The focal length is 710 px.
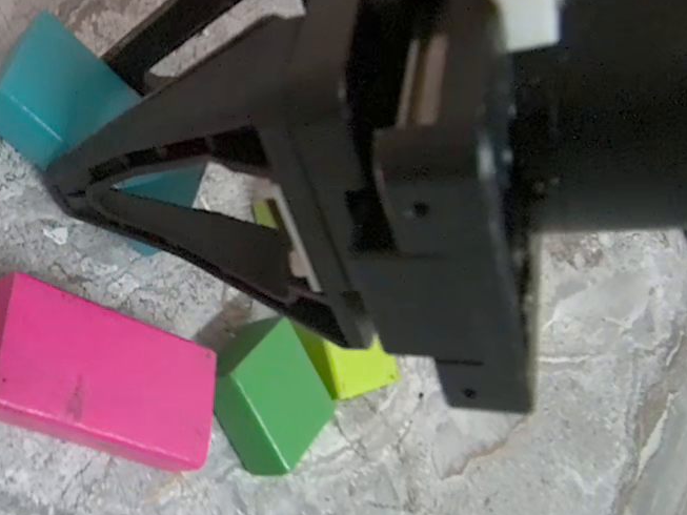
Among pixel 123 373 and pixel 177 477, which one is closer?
pixel 123 373

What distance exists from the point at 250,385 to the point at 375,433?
70 millimetres

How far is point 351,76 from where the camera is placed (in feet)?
0.355

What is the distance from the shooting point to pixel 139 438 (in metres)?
0.156

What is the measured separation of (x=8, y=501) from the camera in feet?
0.464

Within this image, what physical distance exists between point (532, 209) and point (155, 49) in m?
0.089

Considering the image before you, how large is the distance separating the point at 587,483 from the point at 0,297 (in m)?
0.272

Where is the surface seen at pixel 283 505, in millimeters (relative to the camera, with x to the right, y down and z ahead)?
(-18, 65, 208)

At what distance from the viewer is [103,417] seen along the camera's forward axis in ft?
0.491

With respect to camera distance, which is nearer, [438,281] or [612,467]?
[438,281]

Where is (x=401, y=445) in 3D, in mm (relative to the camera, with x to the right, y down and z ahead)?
(15, 57, 257)

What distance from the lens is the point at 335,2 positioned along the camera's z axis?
11.5 centimetres

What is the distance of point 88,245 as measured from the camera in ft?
0.570

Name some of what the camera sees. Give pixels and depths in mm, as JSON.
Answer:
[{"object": "magenta brick", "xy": [88, 372], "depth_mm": 149}, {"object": "green cube", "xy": [270, 393], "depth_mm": 194}]

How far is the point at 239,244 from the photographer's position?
16.0 centimetres

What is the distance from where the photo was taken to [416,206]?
104 millimetres

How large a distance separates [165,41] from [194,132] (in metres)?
0.054

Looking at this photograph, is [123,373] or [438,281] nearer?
[438,281]
